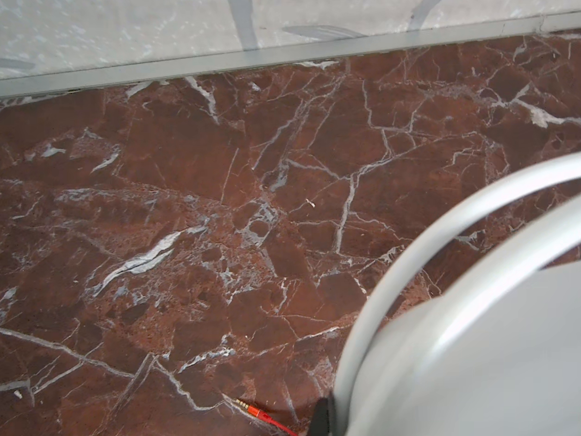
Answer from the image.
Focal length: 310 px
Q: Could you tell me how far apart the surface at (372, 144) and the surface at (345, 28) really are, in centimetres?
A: 14.5 cm
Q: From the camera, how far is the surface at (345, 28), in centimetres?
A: 38.5 cm
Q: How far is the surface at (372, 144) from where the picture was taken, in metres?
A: 0.342 m
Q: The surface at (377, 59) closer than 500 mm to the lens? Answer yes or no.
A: yes
